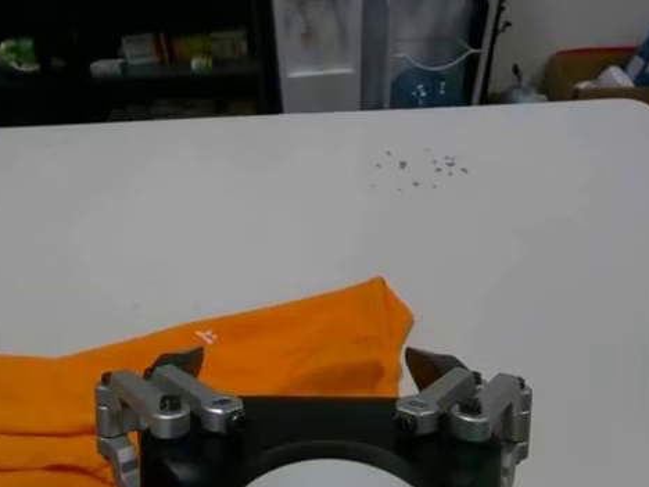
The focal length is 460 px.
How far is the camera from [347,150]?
1.929 ft

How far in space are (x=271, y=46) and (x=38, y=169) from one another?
127.2cm

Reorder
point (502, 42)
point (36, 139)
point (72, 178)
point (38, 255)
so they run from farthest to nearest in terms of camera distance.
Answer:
point (502, 42) > point (36, 139) > point (72, 178) > point (38, 255)

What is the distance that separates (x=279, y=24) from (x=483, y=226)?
1343 millimetres

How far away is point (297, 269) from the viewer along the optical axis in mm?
427

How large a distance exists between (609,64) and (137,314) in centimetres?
216.8

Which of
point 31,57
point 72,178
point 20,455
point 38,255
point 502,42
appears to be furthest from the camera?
point 502,42

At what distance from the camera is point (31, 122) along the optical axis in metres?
1.254

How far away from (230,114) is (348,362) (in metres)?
1.843

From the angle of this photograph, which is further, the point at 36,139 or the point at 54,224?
the point at 36,139

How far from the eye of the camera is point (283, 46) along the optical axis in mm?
1595

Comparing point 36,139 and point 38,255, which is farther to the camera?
point 36,139

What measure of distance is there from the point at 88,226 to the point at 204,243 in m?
0.145

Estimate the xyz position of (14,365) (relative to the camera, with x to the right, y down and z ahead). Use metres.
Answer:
(-0.253, 0.099, 0.346)

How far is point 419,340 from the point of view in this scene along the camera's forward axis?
0.364 m

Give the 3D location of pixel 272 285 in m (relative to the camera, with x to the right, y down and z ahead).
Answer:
(-0.048, 0.038, 0.412)

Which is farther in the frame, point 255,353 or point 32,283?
point 32,283

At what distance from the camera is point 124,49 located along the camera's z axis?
1.801 metres

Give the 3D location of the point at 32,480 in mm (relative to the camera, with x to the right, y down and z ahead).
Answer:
(-189, 154, 275)

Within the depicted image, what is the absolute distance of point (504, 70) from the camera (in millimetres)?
2037

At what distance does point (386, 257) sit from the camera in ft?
1.428

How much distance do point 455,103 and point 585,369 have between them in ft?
5.140

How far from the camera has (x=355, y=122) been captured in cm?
64.4
